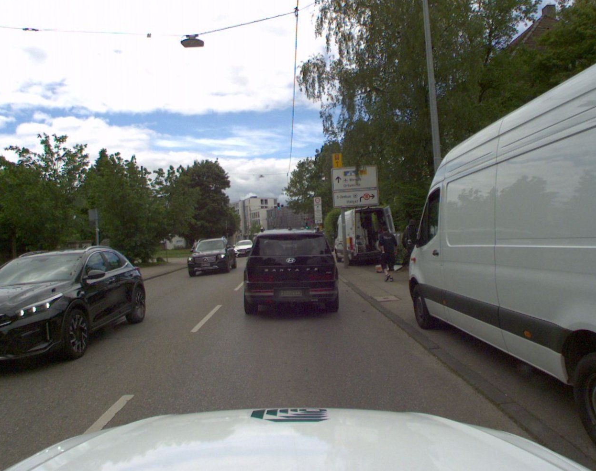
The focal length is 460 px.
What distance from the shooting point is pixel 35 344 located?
5.88 m

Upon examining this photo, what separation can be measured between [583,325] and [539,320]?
0.60m

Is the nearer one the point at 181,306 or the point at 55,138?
the point at 181,306

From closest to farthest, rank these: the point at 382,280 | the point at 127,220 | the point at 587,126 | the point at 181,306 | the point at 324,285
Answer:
the point at 587,126, the point at 324,285, the point at 181,306, the point at 382,280, the point at 127,220

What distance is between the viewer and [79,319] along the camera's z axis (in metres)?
6.21

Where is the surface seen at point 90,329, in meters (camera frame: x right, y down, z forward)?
(-2.99, 1.32, 6.55)

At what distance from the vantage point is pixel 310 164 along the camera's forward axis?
62.9 meters

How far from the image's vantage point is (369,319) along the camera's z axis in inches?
328

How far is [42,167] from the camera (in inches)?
768

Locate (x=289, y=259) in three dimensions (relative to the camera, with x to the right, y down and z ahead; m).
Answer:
(-0.18, 0.44, 8.43)

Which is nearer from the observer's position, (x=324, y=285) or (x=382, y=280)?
(x=324, y=285)

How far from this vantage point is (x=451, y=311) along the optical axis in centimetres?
590

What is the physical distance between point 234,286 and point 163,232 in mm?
19923

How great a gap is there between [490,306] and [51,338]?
531cm

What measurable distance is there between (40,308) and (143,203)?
79.0 feet

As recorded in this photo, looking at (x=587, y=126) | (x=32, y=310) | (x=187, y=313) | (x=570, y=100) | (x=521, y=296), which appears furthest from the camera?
(x=187, y=313)

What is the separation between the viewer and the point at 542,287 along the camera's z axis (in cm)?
364

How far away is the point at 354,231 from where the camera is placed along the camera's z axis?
20.0m

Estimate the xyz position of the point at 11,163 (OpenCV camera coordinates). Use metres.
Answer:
(-11.64, -2.87, 18.38)

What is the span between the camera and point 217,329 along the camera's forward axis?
7.72 metres

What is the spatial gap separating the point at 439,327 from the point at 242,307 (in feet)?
14.7

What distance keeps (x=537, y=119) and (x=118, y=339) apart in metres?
6.28

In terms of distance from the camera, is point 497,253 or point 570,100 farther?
point 497,253
